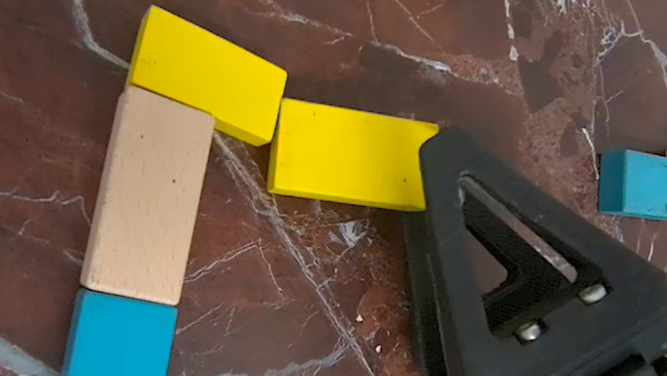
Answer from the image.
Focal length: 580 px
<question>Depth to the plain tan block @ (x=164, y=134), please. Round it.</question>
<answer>18 cm</answer>
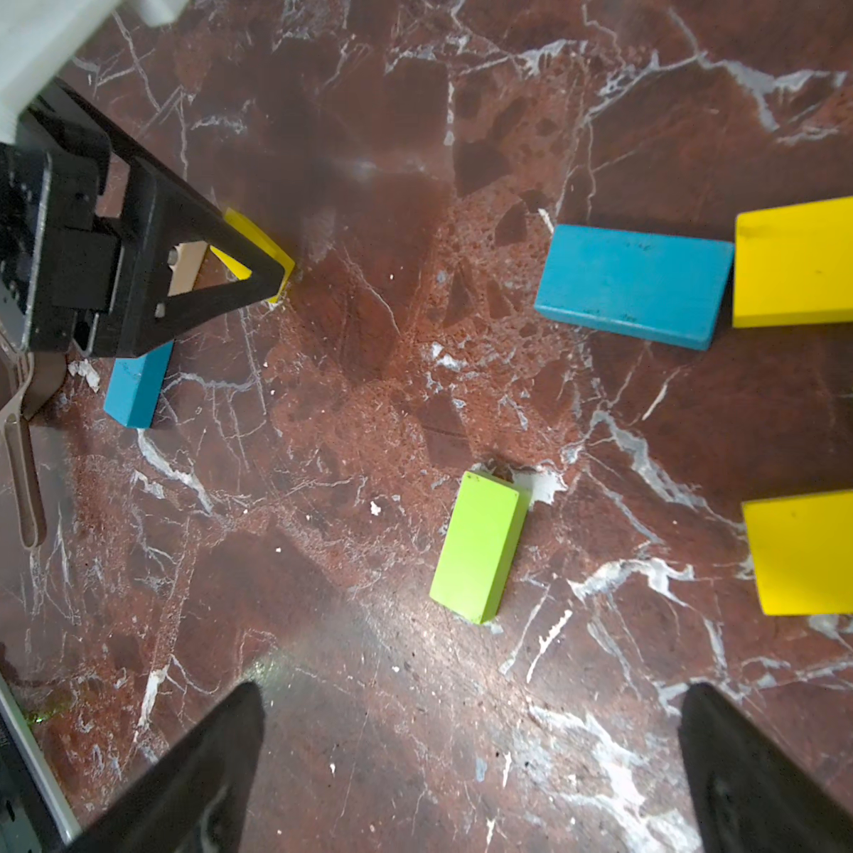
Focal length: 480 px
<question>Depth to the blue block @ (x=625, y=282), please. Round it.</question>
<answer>16 cm</answer>
